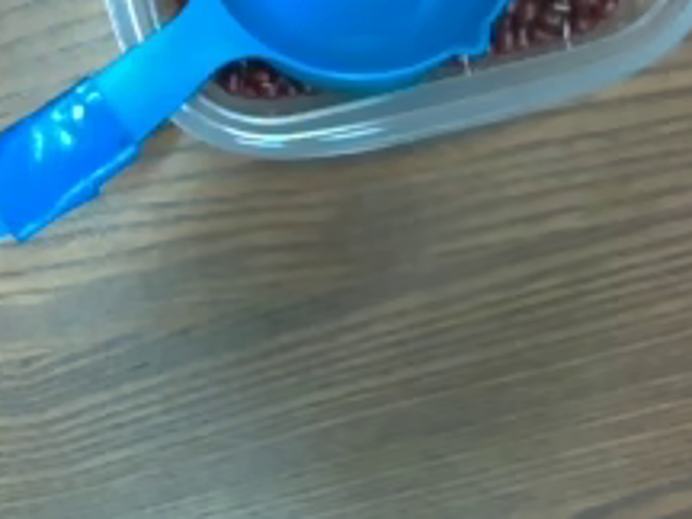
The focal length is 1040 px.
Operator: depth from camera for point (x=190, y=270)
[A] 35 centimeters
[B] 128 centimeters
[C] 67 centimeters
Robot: A
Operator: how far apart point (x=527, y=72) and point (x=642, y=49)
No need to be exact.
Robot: 3 centimeters
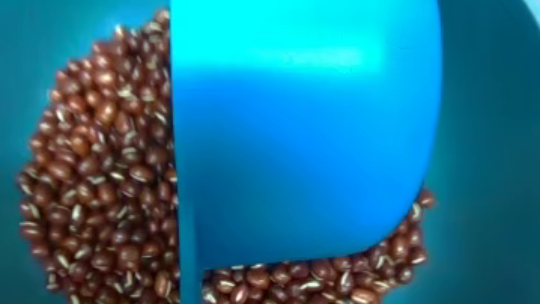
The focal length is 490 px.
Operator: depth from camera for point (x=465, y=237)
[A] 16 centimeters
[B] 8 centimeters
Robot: A
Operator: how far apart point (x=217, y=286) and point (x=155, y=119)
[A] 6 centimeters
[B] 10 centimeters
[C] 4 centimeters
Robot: A
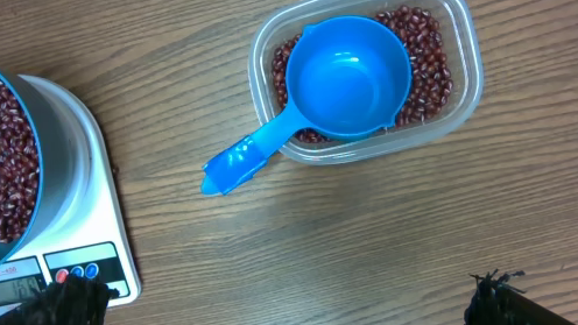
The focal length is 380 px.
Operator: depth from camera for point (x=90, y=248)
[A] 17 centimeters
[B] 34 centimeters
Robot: B
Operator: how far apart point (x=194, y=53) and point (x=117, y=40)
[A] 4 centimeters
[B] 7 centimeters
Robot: B
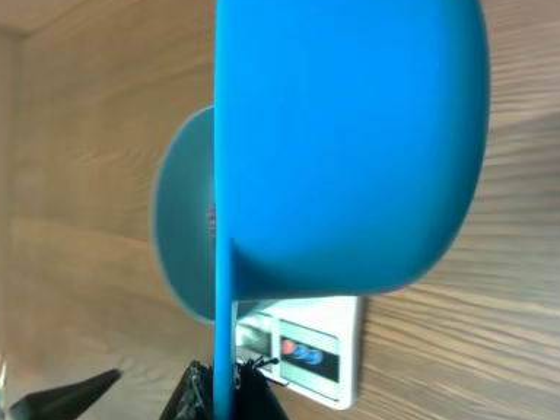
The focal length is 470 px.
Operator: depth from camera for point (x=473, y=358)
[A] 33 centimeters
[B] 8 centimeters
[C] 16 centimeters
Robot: A
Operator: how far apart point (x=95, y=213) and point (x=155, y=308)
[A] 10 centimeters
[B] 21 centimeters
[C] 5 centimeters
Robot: B
